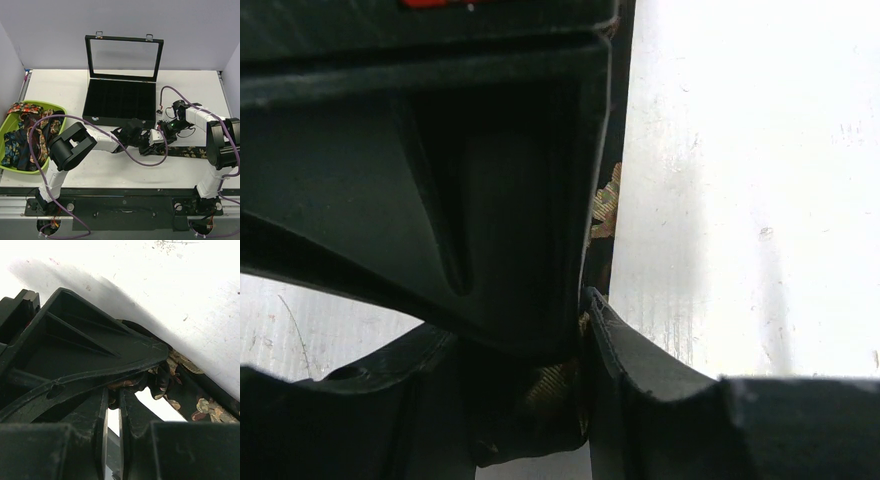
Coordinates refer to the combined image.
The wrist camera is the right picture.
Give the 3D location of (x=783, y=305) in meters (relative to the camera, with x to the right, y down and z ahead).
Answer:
(0.080, 0.024, 0.156)

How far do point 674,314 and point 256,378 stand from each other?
136 millimetres

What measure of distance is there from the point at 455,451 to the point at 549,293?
0.05m

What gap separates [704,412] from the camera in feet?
0.12

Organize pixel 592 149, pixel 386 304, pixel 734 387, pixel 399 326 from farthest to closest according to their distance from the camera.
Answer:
1. pixel 399 326
2. pixel 386 304
3. pixel 592 149
4. pixel 734 387

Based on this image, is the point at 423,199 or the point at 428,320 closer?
the point at 423,199

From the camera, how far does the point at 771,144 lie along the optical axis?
170 mm

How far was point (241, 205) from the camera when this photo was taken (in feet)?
0.20

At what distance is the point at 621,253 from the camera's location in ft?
0.52

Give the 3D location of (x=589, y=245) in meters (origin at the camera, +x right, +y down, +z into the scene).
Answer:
(0.011, 0.002, 0.157)

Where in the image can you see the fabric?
(557, 384)

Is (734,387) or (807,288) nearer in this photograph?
(734,387)

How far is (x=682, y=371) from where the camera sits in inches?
3.02

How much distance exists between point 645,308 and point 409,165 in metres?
0.12

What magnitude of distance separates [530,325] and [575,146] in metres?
0.04

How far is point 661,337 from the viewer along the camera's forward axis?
153 millimetres

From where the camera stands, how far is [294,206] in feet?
0.20

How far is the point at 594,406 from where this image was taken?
0.341 feet
